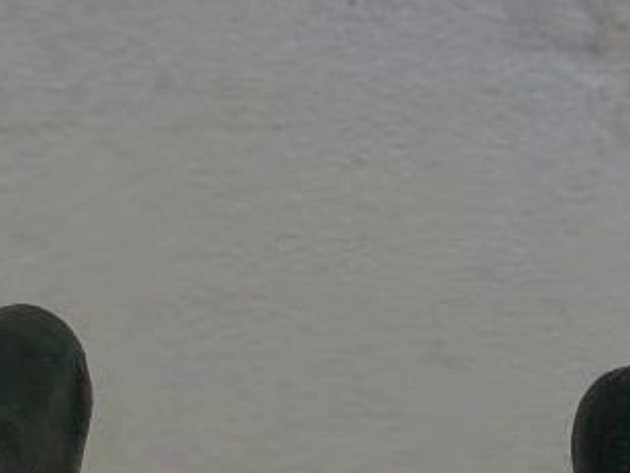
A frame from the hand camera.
Prompt: How far does the spot at (306,378) lie from the point of view of this shot? Use a full sentence.
Response: From where the picture was taken, the spot at (306,378) is about 0.308 meters away.

Prompt: From the viewpoint of this shot, is the spot at (223,206) under 0.15 meters away?
Response: no

Prompt: How far are the spot at (194,290) and the spot at (306,378) from each other? Use a full sentence.
Response: In the real scene, the spot at (194,290) and the spot at (306,378) are separated by 0.057 meters, point to point.

Prompt: What's the camera depth reading for the spot at (323,68)? Use a full sentence.
Response: The spot at (323,68) has a depth from the camera of 0.252 meters.

Prompt: The spot at (308,72) is how far from the camera? Use a full sentence.
Response: From the viewpoint of this photo, the spot at (308,72) is 0.252 meters away.

Prompt: I want to know how far the spot at (329,272) is from the camera. Tell me briefly.
Response: The depth of the spot at (329,272) is 0.287 meters.

